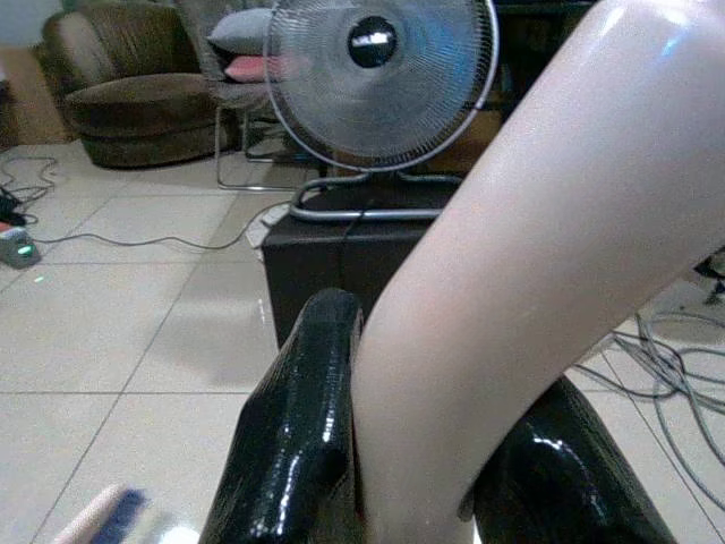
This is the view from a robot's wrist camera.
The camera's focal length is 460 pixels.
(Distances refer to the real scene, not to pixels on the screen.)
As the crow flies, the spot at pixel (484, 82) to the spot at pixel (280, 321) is 598 millimetres.
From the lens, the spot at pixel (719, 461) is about 758 millimetres away.
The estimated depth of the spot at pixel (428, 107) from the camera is 827 millimetres.
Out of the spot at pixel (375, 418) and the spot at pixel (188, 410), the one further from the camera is the spot at pixel (188, 410).
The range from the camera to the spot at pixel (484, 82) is 806 millimetres.
